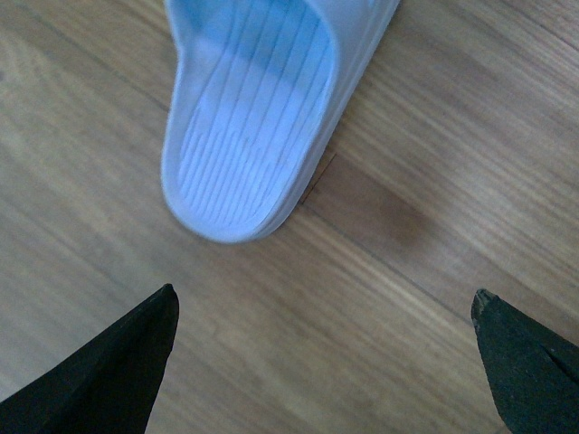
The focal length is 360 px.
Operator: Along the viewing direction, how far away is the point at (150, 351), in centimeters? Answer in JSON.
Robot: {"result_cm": 8.3}
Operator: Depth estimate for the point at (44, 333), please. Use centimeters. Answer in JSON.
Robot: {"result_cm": 25.8}
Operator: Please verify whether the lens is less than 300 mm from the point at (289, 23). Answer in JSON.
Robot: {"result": true}
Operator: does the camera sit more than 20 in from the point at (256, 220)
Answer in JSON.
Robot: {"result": false}
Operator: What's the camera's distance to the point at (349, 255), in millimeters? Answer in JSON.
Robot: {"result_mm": 202}
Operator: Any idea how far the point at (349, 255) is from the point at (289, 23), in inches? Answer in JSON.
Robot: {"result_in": 4.7}
